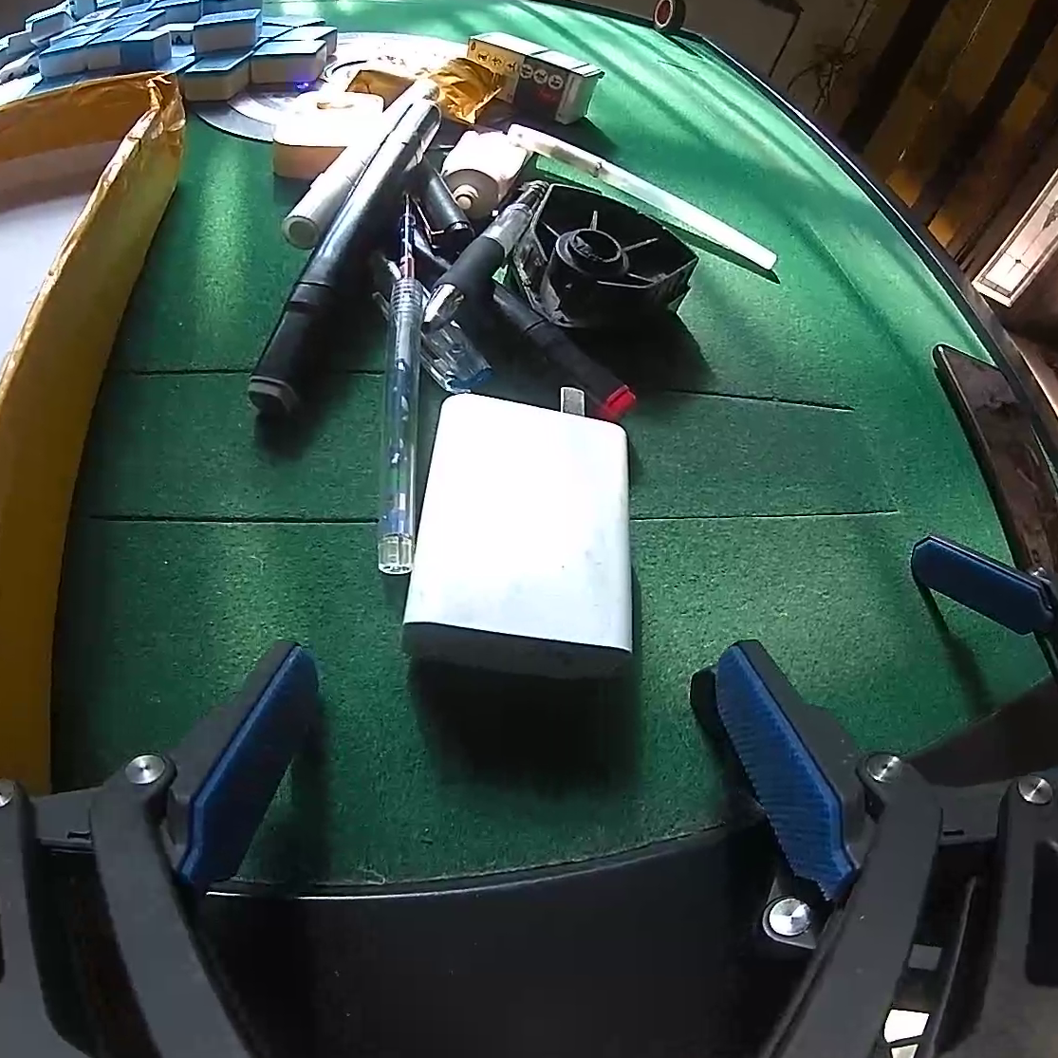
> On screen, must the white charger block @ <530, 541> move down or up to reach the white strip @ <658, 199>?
Up
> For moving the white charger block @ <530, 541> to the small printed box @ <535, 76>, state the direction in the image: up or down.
Up
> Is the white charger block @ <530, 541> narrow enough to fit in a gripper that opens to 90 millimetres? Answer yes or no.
Yes
